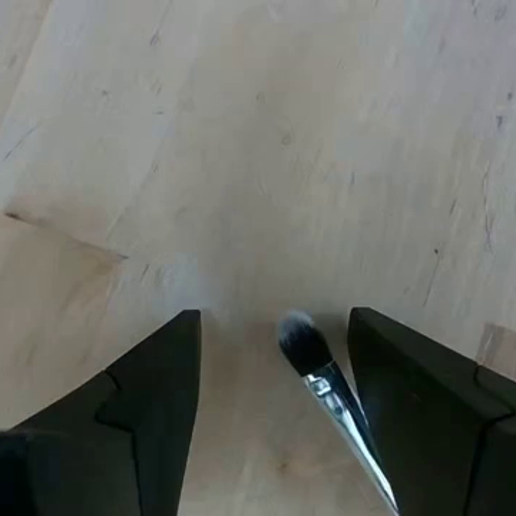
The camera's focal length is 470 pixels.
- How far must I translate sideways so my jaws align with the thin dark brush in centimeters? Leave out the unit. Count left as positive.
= -0.4
